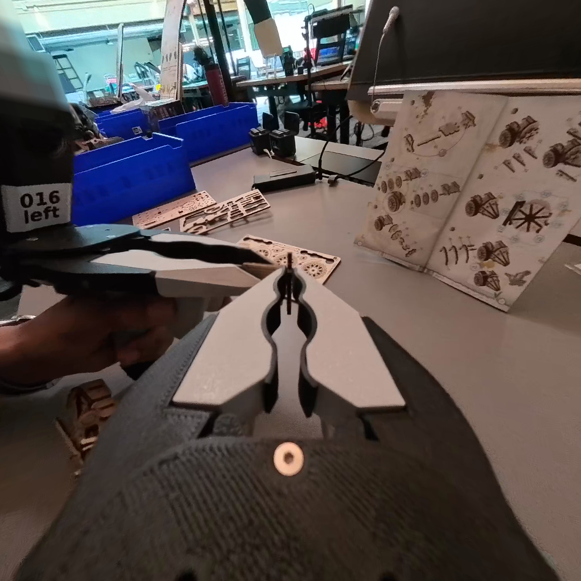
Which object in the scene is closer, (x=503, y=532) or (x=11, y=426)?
(x=503, y=532)

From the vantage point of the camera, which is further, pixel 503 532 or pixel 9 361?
pixel 9 361

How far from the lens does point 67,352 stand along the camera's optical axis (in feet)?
0.58

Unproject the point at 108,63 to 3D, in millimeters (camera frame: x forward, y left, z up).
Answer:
(4222, 3158, 3938)

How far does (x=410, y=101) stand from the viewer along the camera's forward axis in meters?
0.24

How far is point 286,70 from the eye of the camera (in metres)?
2.14

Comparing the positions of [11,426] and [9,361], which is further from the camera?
[11,426]

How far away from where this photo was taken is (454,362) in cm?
20.2

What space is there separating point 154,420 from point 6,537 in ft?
0.76

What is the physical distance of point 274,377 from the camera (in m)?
0.07

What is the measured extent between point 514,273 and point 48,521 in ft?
1.34

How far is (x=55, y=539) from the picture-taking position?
0.04m

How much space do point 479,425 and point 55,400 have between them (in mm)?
360

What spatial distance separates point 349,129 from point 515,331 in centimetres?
292.2

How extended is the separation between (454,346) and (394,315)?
0.183 feet

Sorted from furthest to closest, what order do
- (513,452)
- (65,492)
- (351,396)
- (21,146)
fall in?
(65,492) > (513,452) > (21,146) > (351,396)

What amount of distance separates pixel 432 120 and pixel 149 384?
30.8cm

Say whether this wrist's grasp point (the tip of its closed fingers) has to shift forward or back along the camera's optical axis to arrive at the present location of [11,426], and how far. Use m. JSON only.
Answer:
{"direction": "forward", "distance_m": 0.067}

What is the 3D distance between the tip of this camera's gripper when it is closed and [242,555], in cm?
12.7

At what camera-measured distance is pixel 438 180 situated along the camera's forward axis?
0.25 meters

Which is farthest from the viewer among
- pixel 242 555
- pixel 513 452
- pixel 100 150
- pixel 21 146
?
pixel 100 150

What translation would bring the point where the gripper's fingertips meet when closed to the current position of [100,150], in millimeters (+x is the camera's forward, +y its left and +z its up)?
(439, 460, 325)

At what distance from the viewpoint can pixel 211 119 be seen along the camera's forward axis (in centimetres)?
74.0

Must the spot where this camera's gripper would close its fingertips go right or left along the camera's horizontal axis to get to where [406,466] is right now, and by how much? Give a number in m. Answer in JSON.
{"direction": "right", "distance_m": 0.023}

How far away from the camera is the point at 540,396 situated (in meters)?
0.17

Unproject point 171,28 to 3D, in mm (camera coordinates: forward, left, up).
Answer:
(957, 468, 1027)

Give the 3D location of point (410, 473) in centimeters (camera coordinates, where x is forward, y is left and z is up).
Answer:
(4.8, -2.4, -3.6)
